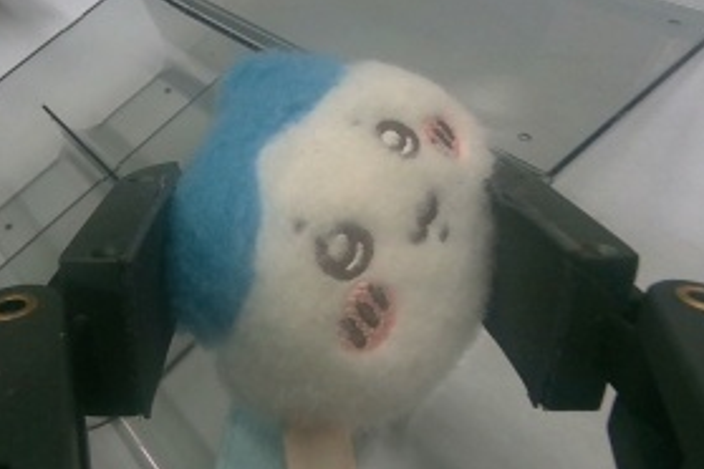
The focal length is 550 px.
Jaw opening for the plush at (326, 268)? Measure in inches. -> Approximately 2 inches.
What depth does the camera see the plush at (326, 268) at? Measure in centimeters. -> Approximately 7 centimeters.
